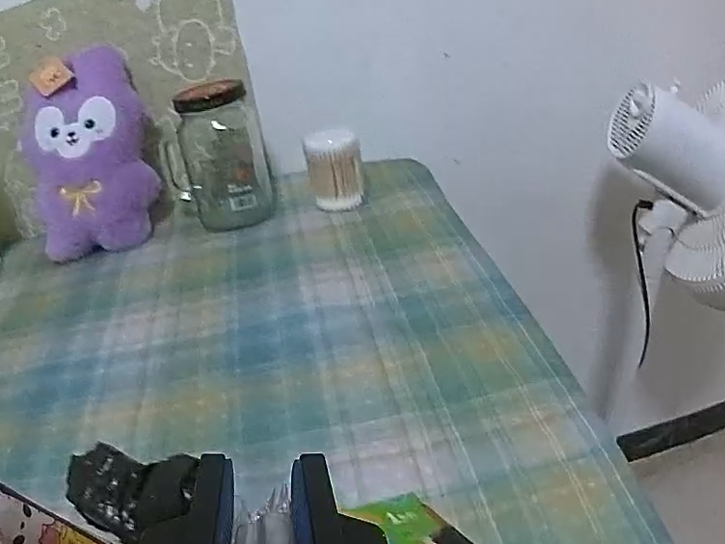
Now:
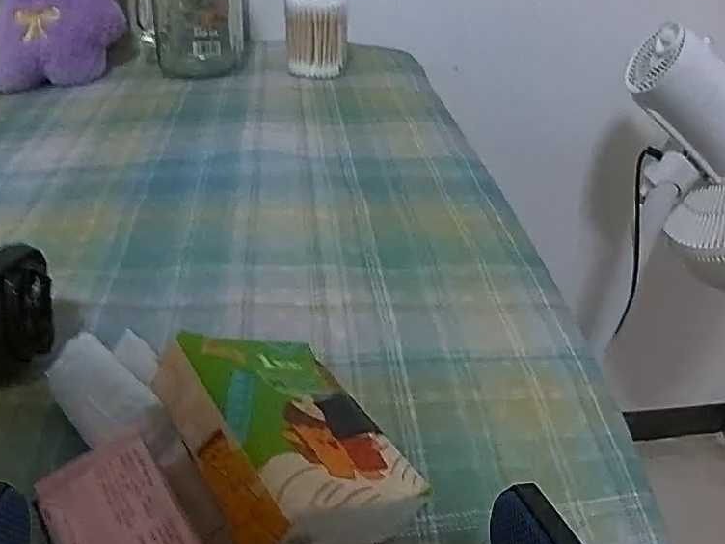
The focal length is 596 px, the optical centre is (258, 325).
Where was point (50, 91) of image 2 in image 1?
[106, 258]
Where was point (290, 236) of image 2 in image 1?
[369, 391]
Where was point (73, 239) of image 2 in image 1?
[191, 420]
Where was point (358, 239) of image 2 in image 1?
[422, 383]
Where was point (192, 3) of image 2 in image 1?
[220, 161]
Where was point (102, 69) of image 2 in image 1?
[148, 230]
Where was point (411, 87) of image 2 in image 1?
[426, 203]
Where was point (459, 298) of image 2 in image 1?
[509, 420]
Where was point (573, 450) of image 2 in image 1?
[608, 524]
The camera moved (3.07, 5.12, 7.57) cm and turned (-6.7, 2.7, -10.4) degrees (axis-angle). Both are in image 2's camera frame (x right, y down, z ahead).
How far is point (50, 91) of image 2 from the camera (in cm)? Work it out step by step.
Match in image 1: (106, 258)
Lens distortion: too large to triangulate
Depth ≈ 50.9 cm
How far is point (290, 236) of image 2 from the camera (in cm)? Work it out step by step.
Match in image 1: (369, 391)
Lens distortion: small
With the camera's turn undone = (369, 391) rotated by (6.7, -2.7, 10.4) degrees = (332, 337)
Shift in y = 337 - 236 = 101 px
Pixels from centre = 337 - 325 = 12 px
Depth = (focal length * move down - pixels from centre * move ahead) / shift = (596 * 5.12 - 12 * 7.57) / 101 = (3051.52 - 90.84) / 101 = 2960.68 / 101 = 29.3 cm
